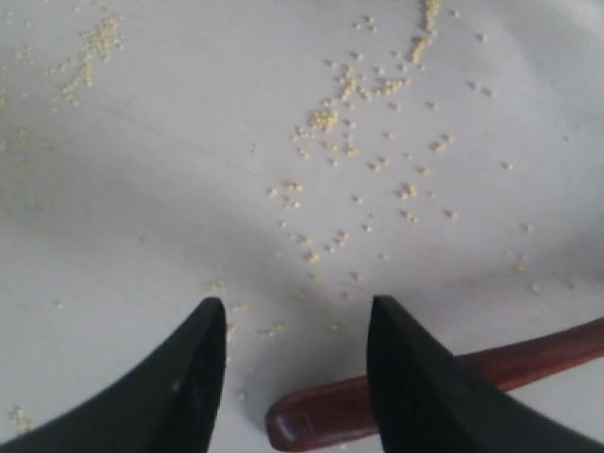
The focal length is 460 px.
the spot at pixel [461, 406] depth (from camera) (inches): 2.8
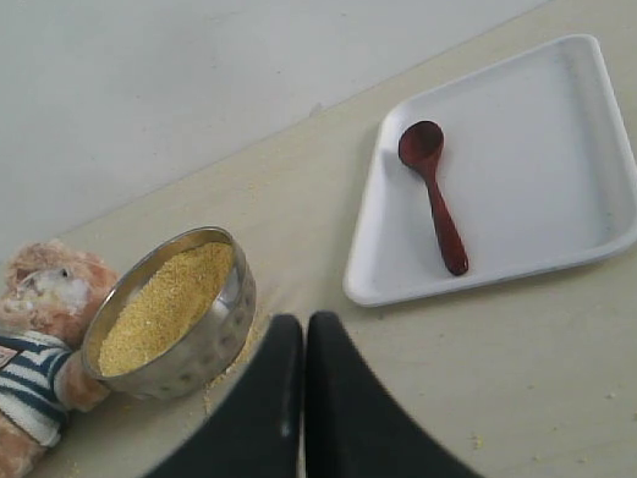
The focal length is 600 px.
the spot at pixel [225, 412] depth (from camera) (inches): 3.2
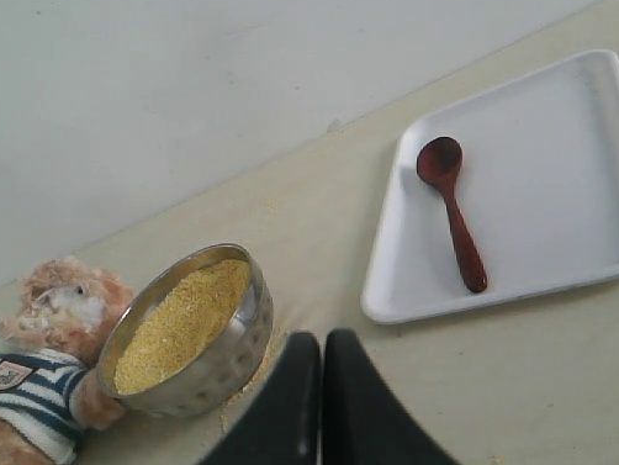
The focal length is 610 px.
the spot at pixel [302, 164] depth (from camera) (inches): 27.3
